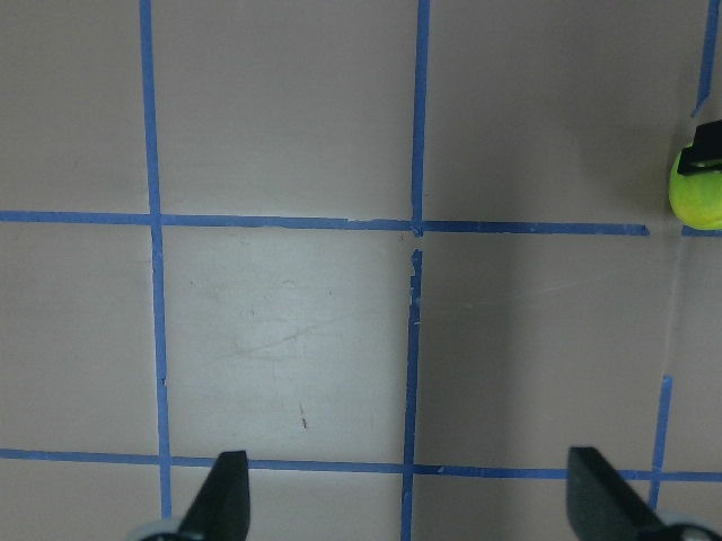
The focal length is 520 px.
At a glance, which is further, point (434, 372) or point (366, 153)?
point (434, 372)

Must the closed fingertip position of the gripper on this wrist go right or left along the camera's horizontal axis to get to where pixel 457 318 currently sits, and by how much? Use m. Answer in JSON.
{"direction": "right", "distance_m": 0.074}

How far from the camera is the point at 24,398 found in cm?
51.1

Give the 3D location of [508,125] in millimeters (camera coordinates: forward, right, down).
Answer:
(456, 125, -128)

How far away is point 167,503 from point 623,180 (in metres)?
0.532

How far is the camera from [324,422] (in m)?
0.506

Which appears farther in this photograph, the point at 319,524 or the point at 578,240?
the point at 319,524

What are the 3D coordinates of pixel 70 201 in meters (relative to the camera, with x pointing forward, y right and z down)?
(0.478, -0.268, -0.065)

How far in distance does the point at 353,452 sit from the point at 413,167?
0.278m

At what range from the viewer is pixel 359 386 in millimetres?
499

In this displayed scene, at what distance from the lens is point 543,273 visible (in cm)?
47.6

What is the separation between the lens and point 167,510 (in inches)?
20.70

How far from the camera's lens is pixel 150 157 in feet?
1.540

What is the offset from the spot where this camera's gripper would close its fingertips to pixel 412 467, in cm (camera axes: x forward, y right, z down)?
(35.1, 3.5, 13.3)

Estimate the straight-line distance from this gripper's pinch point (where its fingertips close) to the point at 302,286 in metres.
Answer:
0.335

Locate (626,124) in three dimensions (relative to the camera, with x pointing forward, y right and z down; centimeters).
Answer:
(45.2, 22.7, -12.8)

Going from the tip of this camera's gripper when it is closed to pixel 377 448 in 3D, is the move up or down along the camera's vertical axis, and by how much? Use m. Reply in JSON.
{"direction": "down", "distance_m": 0.113}

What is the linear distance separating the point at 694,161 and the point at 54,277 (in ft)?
1.822

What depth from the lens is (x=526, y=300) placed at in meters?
0.480

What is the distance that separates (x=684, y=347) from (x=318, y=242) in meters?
0.351

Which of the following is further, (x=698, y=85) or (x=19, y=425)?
(x=19, y=425)

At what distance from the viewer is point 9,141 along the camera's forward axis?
47.0 cm

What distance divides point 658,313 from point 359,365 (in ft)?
0.915

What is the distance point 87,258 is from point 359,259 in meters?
0.253

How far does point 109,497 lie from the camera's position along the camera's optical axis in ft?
1.724
